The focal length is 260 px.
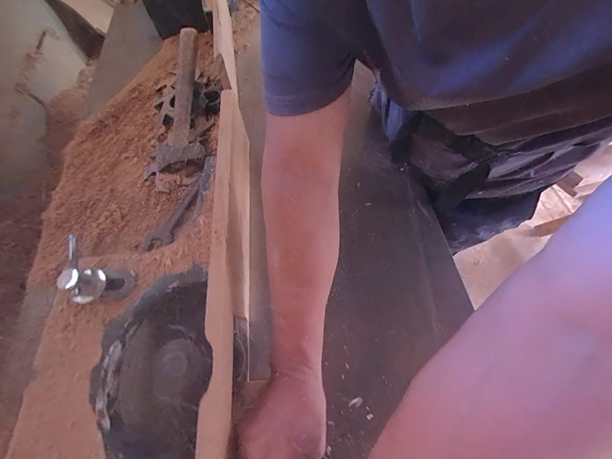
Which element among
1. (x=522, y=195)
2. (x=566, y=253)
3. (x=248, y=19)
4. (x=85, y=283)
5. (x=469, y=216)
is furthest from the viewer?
(x=248, y=19)

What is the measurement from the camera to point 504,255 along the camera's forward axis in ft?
4.00

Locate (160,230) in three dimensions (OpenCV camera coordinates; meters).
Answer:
(-0.252, 0.002, 0.458)

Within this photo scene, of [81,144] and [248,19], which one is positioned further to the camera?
[248,19]

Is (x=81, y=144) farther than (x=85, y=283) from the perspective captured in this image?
Yes

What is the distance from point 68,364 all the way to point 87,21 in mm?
1783

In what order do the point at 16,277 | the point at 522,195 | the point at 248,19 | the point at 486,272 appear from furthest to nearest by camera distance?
the point at 486,272
the point at 16,277
the point at 248,19
the point at 522,195

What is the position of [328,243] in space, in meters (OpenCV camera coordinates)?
(0.025, 0.016, 0.300)

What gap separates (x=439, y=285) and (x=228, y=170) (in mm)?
362

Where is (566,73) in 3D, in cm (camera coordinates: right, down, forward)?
(15.4, -9.2, 15.7)

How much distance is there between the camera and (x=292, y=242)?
28.1 cm

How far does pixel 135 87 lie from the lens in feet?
1.92

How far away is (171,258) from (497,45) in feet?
1.14

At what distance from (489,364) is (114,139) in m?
0.69

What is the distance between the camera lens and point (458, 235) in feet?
1.86

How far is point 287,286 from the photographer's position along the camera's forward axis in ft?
0.94

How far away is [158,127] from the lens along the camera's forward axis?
55.0 cm

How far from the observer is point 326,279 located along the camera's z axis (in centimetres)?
30.4

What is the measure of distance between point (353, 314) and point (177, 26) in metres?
0.78

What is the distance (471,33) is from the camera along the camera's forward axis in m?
0.17

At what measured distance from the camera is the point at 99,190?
1.594ft

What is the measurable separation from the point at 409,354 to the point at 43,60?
1.65m

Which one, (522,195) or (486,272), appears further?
(486,272)
